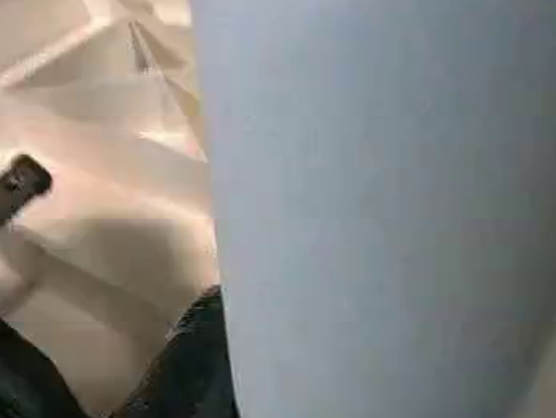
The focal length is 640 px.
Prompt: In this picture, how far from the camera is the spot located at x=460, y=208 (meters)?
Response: About 0.046 meters

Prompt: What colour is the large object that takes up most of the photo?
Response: The large object is bluish grey.

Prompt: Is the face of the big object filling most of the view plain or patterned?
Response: Its face is plain, with no pattern.

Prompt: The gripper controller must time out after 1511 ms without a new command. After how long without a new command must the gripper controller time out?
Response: 1511 ms

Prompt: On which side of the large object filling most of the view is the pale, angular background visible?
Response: The pale, angular background is visible to the left of the large object.

